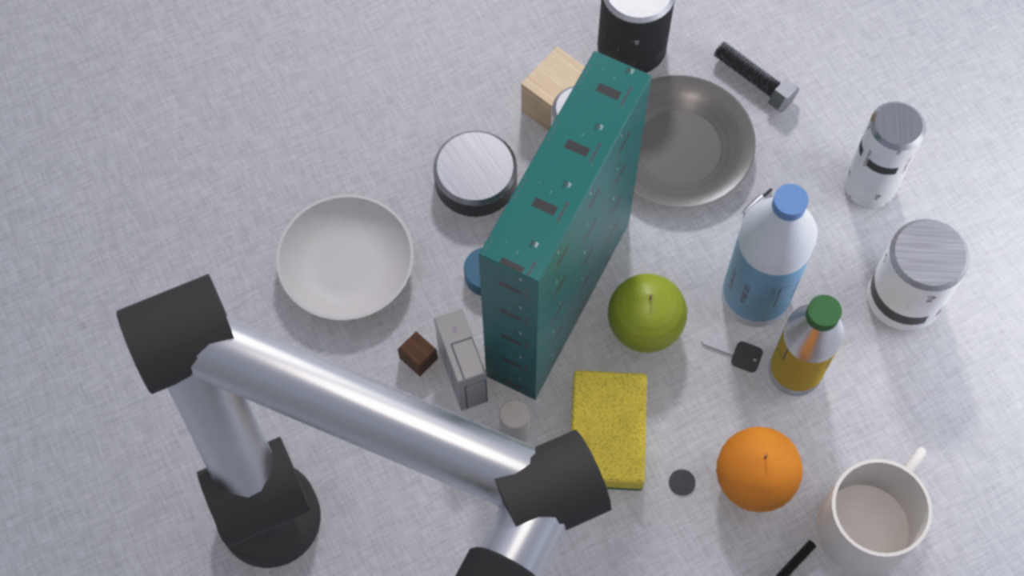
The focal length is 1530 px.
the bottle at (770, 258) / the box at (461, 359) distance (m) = 0.3
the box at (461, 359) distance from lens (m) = 1.4
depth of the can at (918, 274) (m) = 1.4
